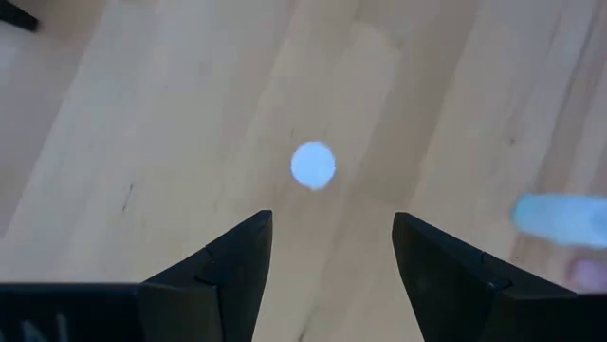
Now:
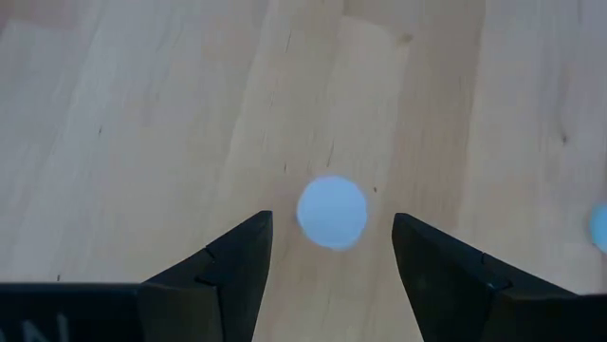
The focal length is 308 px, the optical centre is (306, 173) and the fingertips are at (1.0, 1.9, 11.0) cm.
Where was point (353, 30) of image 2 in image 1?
[358, 33]
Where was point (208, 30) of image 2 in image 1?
[246, 26]
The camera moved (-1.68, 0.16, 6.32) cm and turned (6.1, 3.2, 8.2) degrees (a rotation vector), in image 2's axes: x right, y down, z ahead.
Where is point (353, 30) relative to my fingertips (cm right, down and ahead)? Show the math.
Match in image 1: (358, 33)
Lens distortion: small
With the camera's turn undone = (358, 33) rotated by (-6.1, -3.2, -8.2) degrees = (322, 67)
Disparity in y = 67 - 30 = 37 px
Pixels from centre = 67 - 173 = -106 px
Depth = (focal length × move down - pixels from centre × move ahead) / disparity = (308 × 0.16 - (-106) × 6.32) / 37 = (49.28 - (-669.92)) / 37 = 719.2 / 37 = 19.4 cm
Right of the camera = (x - centre x) × depth / focal length = (353 - 306) × 19.4 / 308 = 3.0 cm
Down from the camera = (y - centre y) × depth / focal length = (30 - 173) × 19.4 / 308 = -9.0 cm
Offset = (right, down, depth) - fingertips = (3.0, -9.0, 19.4) - (1.0, 1.9, 11.0) = (2.0, -10.9, 8.4) cm
Would the fingertips close on that exact spot? no
